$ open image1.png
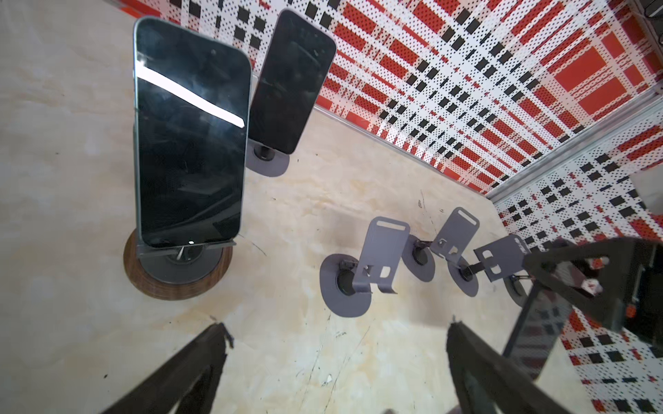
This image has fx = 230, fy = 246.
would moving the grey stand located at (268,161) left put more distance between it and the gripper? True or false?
True
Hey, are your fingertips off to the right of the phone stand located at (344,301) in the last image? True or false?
False
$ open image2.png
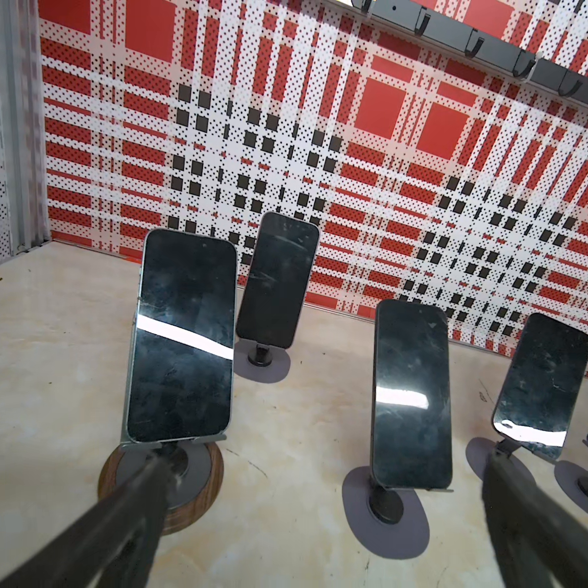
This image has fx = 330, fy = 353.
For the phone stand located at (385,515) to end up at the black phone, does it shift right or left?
Left
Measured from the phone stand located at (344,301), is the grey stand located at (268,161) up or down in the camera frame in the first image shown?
Up
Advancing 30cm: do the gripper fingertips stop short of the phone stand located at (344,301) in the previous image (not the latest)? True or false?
False
